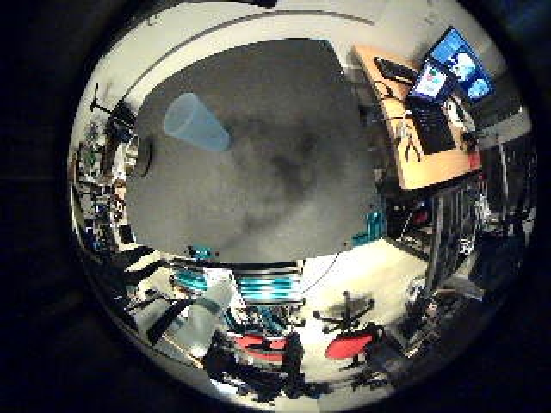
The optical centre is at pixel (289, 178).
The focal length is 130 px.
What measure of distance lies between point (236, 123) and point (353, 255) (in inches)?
55.77

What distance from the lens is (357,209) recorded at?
0.336 meters

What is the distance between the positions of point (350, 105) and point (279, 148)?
269mm

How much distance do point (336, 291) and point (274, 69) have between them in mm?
1795

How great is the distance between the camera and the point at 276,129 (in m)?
0.355

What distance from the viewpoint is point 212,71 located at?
38.1cm

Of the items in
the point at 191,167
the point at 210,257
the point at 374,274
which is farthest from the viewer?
the point at 374,274

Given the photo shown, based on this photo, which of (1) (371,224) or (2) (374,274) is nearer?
(1) (371,224)

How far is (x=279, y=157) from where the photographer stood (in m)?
0.345

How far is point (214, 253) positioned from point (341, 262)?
47.57 inches

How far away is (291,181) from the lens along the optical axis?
0.338m

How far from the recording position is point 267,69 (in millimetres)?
384

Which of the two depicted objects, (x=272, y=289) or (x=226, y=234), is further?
(x=272, y=289)

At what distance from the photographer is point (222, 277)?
0.355 metres

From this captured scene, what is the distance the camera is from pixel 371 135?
3.124 feet

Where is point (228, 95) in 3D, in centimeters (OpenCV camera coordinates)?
(-25.2, -28.1, 36.5)

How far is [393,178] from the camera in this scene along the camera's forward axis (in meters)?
0.970

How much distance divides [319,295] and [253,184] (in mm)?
1431

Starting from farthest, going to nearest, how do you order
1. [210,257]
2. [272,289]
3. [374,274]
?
1. [374,274]
2. [272,289]
3. [210,257]

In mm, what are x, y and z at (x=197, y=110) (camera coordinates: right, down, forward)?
(-186, -118, 176)

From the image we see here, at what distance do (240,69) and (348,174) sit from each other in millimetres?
553

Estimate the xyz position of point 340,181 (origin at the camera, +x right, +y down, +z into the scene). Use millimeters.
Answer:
(106, 13, 344)

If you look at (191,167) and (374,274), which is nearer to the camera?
(191,167)
